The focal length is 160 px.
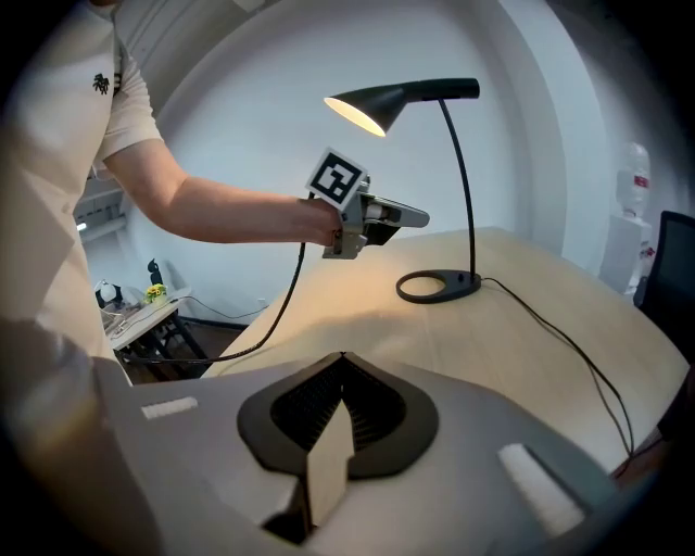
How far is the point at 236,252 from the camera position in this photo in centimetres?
111.7

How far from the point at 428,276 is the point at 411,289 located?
2.93 inches

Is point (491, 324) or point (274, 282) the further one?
point (274, 282)

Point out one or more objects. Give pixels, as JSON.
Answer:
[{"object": "desk lamp", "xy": [380, 105]}]

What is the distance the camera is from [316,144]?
701 mm

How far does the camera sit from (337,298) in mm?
429

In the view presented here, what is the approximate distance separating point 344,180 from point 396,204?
0.084 meters

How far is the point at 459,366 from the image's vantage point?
0.182 meters

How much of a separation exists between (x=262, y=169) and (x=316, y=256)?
2.043ft

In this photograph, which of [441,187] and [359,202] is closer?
[359,202]

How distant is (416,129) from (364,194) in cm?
72.3

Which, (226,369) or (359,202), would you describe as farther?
(226,369)

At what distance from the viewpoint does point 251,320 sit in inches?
56.58

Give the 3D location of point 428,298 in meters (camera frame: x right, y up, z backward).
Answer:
(0.166, -0.049, -0.317)

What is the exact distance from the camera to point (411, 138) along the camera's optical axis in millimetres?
602

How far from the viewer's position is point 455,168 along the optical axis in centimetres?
61.3

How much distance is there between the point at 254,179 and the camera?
2.769 feet

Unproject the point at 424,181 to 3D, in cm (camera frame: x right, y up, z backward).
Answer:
(36.1, 43.8, -67.7)
